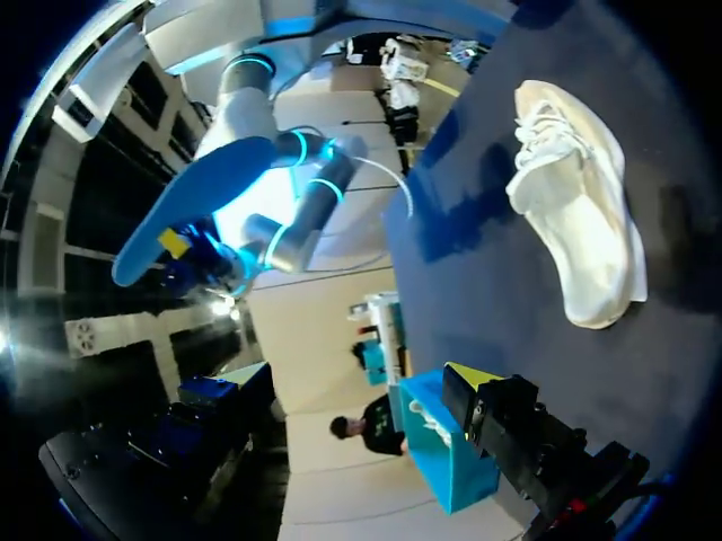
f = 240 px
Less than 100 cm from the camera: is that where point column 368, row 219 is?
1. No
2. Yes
1
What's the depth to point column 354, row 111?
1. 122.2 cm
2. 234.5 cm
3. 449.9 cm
2
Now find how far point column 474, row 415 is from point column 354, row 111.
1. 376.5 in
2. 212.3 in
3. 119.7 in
3
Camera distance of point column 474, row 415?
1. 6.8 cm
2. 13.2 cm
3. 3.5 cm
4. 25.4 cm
1
